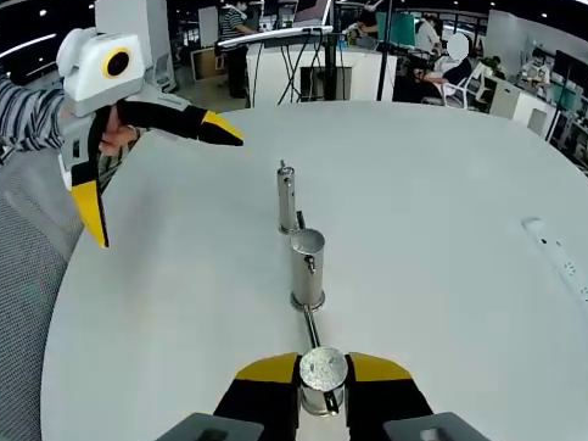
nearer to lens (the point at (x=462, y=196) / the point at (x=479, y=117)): The point at (x=462, y=196)
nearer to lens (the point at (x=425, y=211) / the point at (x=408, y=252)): The point at (x=408, y=252)
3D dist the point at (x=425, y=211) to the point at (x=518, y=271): 12.6 cm
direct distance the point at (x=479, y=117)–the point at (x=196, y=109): 73.2 cm
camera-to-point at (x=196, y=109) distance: 22.8 cm
